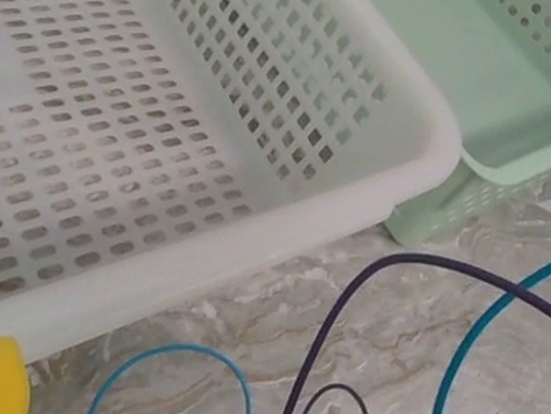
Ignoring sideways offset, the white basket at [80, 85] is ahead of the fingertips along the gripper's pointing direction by 242 millimeters.
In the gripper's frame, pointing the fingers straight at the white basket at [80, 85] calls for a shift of 117 millimeters to the left and 53 millimeters down.
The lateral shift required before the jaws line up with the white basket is 117 millimeters to the left.
